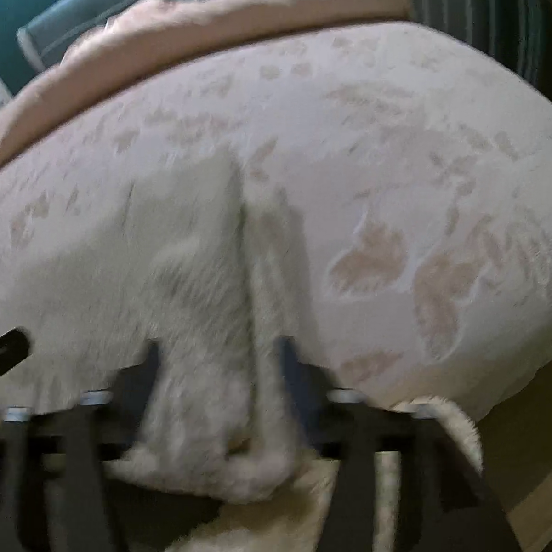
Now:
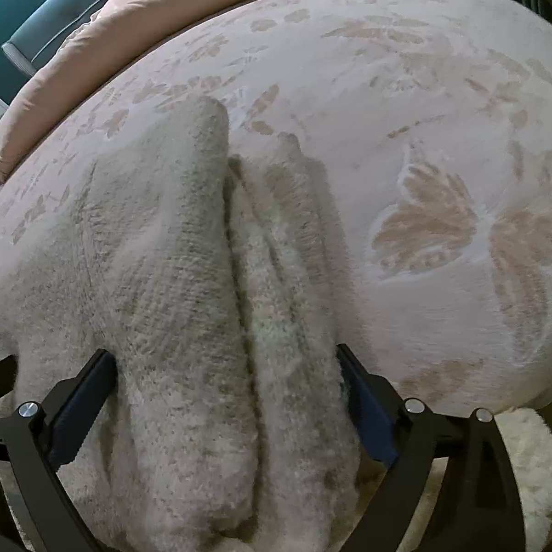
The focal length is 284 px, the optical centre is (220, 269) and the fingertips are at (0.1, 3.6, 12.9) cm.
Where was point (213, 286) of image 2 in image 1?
[233, 286]
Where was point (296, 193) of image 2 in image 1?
[281, 233]
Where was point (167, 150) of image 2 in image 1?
[199, 190]
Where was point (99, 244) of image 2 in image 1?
[140, 247]
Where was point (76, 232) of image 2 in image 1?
[120, 235]
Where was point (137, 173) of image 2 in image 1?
[171, 200]
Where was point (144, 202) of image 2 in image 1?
[178, 223]
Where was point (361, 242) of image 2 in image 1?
[322, 270]
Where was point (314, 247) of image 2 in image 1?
[290, 269]
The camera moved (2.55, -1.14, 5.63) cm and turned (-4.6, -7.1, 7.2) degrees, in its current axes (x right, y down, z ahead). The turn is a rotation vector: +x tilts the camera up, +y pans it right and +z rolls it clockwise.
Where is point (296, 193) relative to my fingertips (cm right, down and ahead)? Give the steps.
In image 1: (281, 233)
Lens distortion: small
Corrected for the turn = (281, 233) rotated by (4.6, 7.1, -7.2) degrees = (313, 198)
Parallax in x = 313 - 296 = 17 px
Pixels from centre = 313 - 220 = 93 px
Depth = (focal length * move right - pixels from centre * move ahead) / parallax = (284 * 2.55 - 93 * 5.63) / 17 = (724.2 - 523.59) / 17 = 200.61 / 17 = 11.8 cm
Right of the camera ≈ 3.3 cm
Down from the camera ≈ -3.3 cm
From the fingertips = (right, down, depth) - fingertips = (3.3, -3.3, 11.8) - (0.1, 3.6, 12.9) = (3.2, -6.9, -1.1) cm
Is that point where the fingertips would close? no
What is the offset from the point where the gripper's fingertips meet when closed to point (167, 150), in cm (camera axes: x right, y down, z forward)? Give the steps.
In image 1: (199, 190)
Lens distortion: small
Corrected for the turn = (199, 190) rotated by (4.6, 7.1, -7.2) degrees = (223, 166)
Parallax in x = 223 - 167 = 56 px
Pixels from centre = 223 - 220 = 3 px
Depth = (focal length * move right - pixels from centre * move ahead) / parallax = (284 * 2.55 - 3 * 5.63) / 56 = (724.2 - 16.89) / 56 = 707.31 / 56 = 12.6 cm
Right of the camera ≈ -2.5 cm
Down from the camera ≈ -5.7 cm
From the fingertips = (right, down, depth) - fingertips = (-2.5, -5.7, 12.6) - (0.1, 3.6, 12.9) = (-2.6, -9.3, -0.3) cm
Is that point where the fingertips would close? no
